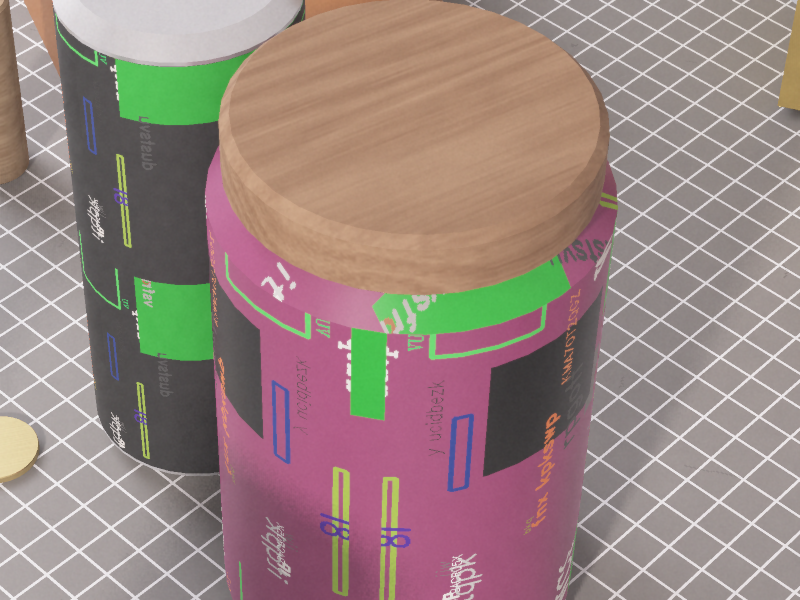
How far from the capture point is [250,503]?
0.447 m

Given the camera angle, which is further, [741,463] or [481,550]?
[741,463]

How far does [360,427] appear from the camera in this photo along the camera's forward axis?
1.341 ft

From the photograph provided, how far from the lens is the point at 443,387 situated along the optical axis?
0.400m

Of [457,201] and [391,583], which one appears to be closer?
[457,201]

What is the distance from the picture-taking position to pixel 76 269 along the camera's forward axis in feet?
1.878

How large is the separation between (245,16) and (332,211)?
6.8cm

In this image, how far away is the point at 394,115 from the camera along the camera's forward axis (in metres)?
0.403

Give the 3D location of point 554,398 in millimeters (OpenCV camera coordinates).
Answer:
(30, 19, 419)

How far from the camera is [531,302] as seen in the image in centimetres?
39.5

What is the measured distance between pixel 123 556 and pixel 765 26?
278mm

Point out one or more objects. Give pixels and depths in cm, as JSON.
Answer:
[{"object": "jar", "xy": [407, 305], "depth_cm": 39.0}]

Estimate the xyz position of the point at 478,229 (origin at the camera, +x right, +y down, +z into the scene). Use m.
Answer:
(0.014, -0.013, 0.381)

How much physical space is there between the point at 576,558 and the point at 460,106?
0.143 metres

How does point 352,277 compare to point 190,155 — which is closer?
point 352,277

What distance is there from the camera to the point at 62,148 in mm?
608

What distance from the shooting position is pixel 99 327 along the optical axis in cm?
49.5
